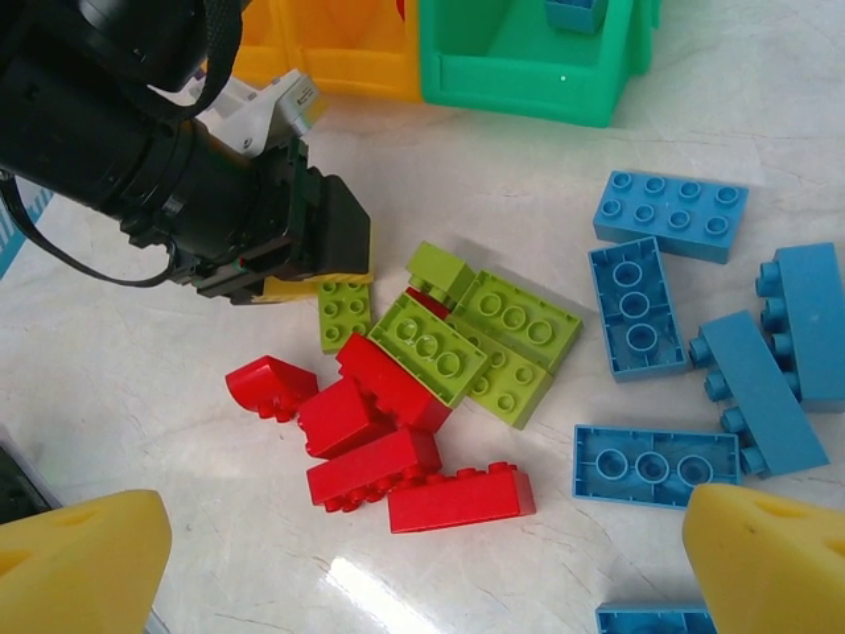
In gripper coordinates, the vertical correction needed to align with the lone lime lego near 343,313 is 2.5 inches down.
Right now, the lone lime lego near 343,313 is 9.1 inches from the gripper tips.
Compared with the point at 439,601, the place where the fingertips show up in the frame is higher.
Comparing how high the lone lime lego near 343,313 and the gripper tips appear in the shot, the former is higher.
